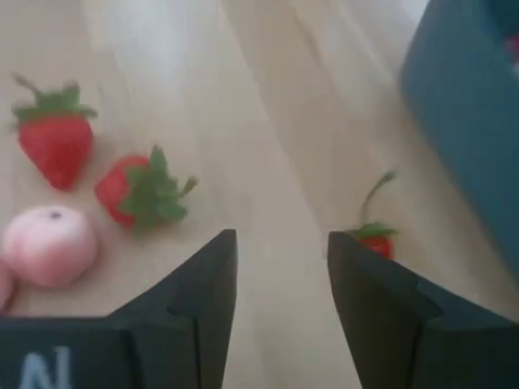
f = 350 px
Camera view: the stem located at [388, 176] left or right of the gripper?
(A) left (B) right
B

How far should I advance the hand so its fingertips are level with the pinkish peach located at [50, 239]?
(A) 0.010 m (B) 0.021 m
B

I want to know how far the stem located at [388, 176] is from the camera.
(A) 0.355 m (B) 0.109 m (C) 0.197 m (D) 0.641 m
C

